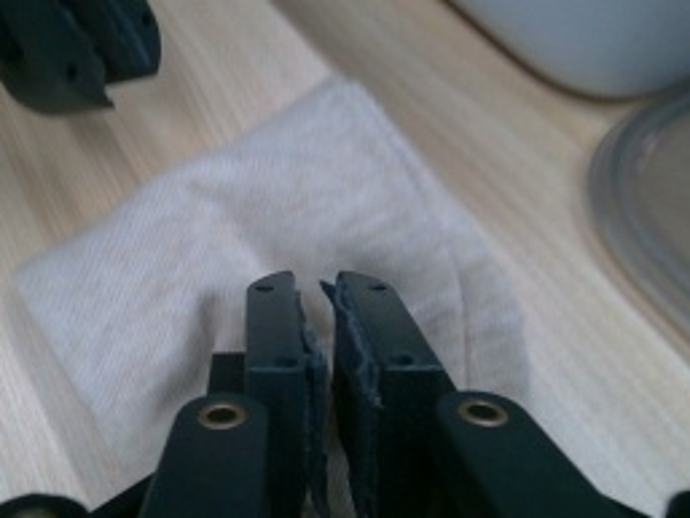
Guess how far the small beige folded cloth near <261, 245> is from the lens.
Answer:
Approx. 4.1 in
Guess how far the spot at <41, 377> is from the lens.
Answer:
Approx. 4.8 in
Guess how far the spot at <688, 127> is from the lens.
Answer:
Approx. 6.8 in
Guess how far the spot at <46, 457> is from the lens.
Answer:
Approx. 4.5 in
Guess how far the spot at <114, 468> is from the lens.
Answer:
Approx. 4.3 in
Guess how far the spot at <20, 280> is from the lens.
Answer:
Approx. 5.1 in
